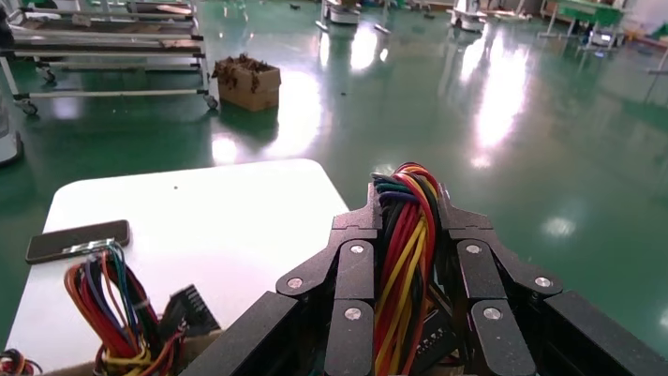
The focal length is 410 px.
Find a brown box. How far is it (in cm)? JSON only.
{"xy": [247, 86], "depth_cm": 289.3}
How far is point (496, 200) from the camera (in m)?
2.547
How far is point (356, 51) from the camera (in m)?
4.820
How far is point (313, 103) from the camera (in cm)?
333.3
